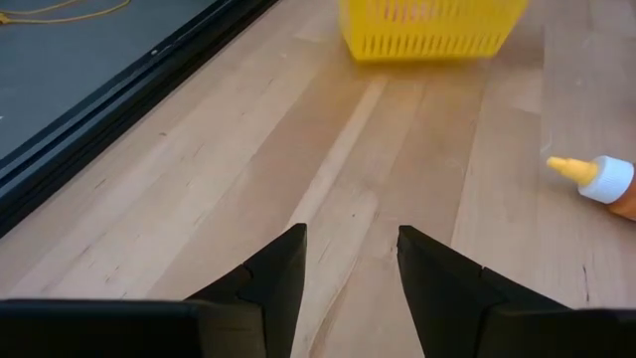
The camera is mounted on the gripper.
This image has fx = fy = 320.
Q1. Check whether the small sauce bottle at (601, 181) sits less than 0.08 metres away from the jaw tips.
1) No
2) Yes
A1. 1) No

